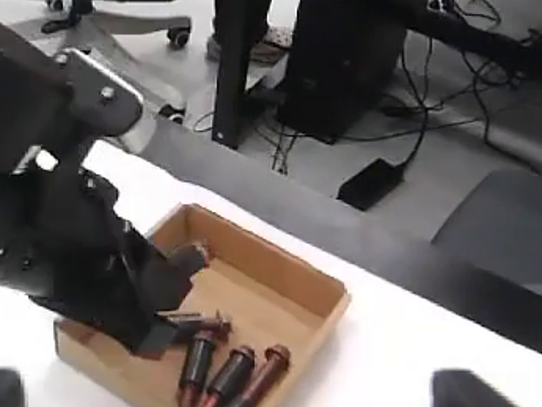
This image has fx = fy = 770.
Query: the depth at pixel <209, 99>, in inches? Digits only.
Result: 78.3
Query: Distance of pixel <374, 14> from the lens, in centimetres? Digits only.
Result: 177.3
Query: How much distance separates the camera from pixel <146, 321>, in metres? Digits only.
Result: 0.373
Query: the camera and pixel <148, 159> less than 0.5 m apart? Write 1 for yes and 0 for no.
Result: 0
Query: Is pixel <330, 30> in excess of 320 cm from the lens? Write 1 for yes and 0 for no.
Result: 0
